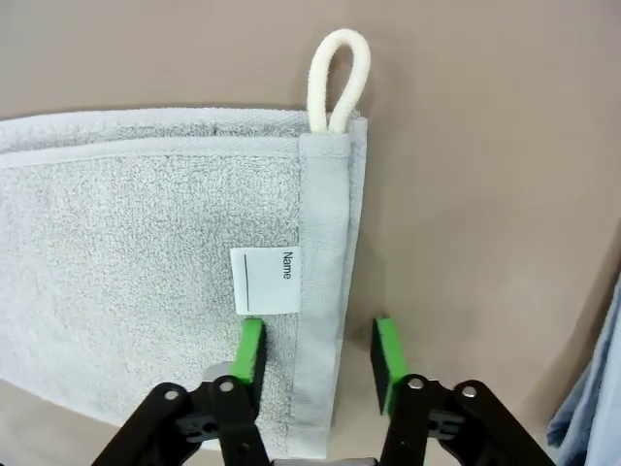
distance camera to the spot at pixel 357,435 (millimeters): 183
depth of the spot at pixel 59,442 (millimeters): 233
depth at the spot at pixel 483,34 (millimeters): 103
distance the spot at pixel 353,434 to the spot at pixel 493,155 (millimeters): 165
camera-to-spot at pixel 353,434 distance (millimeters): 183
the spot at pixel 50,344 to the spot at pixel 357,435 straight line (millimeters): 197
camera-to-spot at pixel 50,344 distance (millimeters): 171
